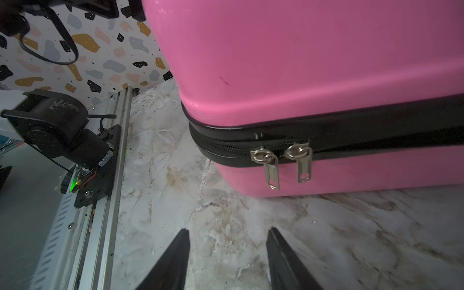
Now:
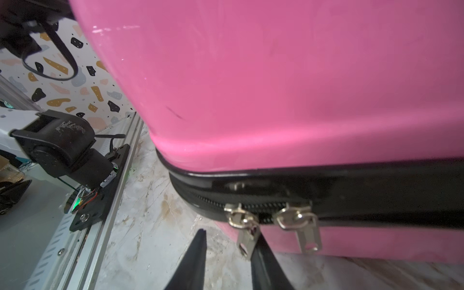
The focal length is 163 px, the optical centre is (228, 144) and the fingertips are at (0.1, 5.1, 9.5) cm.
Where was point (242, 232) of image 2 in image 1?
[265, 164]
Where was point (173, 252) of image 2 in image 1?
[185, 212]
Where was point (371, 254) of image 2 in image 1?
[342, 188]
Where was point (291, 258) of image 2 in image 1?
[283, 203]
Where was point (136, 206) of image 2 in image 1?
[140, 180]
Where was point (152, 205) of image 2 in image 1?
[157, 177]
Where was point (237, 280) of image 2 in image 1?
[242, 224]
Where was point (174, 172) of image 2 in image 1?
[206, 130]
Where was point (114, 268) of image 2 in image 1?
[130, 231]
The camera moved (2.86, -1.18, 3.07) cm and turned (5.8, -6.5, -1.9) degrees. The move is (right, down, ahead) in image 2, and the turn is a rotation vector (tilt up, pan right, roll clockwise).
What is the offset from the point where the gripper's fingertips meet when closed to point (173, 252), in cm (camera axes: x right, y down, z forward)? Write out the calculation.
Match in image 1: (185, 212)
Lens distortion: small
With the camera's turn undone = (185, 212) rotated by (-5.8, 6.5, 1.9) degrees = (200, 229)
Disparity in x = 200 - 173 = 27 px
Pixels from centre = 200 - 228 = -28 px
Depth = (focal length * move right - pixels from centre * move ahead) / disparity = (163 * 2.86 - (-28) * 3.07) / 27 = (466.18 - (-85.96)) / 27 = 552.14 / 27 = 20.4 cm
Right of the camera ≈ -6.9 cm
Down from the camera ≈ 12.7 cm
From the fingertips = (right, down, depth) - fingertips = (-6.9, 12.7, 20.4) - (0.1, 5.1, 9.5) = (-7.0, 7.6, 10.9) cm
Between the fingers? no
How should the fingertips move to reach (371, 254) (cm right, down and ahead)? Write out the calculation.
Match in image 1: (342, 188)
Lens distortion: small, but non-square pixels can throw off triangulation
Estimated depth ≈ 12.4 cm
Right of the camera ≈ 10.9 cm
Down from the camera ≈ 7.9 cm
From the fingertips = (right, down, depth) - fingertips = (10.9, 7.9, 12.4) - (0.1, 5.1, 9.5) = (10.8, 2.8, 2.9) cm
Between the fingers? no
